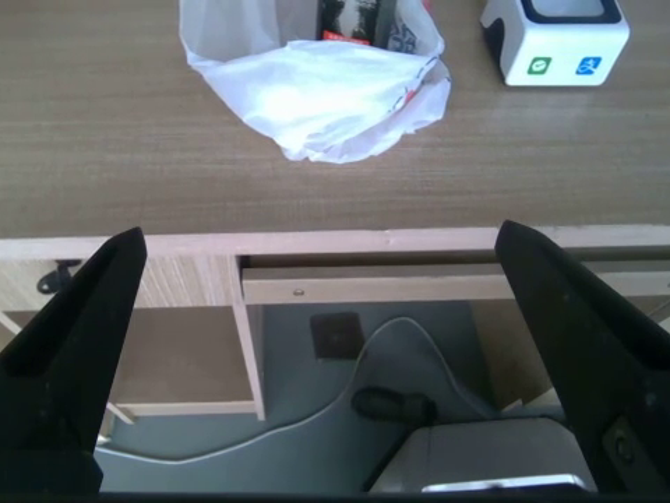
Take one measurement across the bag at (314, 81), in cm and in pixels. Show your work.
Real size ≈ 20.1 cm
Endpoints: (207, 81), (450, 81)
Size in pixels = 450 - 207 = 243 px
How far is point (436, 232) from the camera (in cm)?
34.2
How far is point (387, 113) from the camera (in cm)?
35.0
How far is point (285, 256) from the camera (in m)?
0.43
